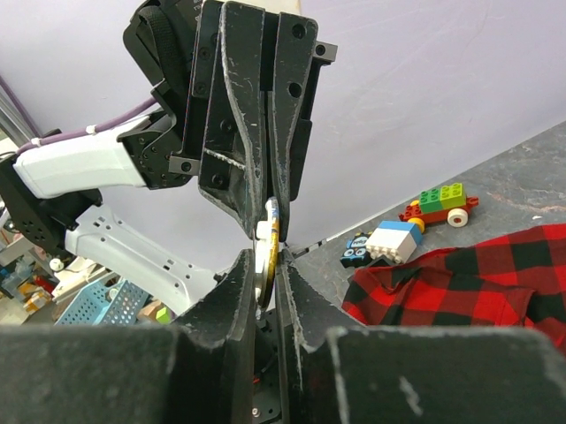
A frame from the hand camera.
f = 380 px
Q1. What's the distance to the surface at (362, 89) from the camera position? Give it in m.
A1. Approximately 0.693 m.

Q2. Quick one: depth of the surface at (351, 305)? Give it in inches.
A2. Its depth is about 19.7 in.

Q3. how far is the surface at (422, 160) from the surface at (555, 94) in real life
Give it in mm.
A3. Roughly 254 mm.

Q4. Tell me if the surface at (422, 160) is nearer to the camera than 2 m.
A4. yes

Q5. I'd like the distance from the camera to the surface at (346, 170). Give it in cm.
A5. I'd say 76.2 cm.

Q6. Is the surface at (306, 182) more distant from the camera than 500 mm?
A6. yes

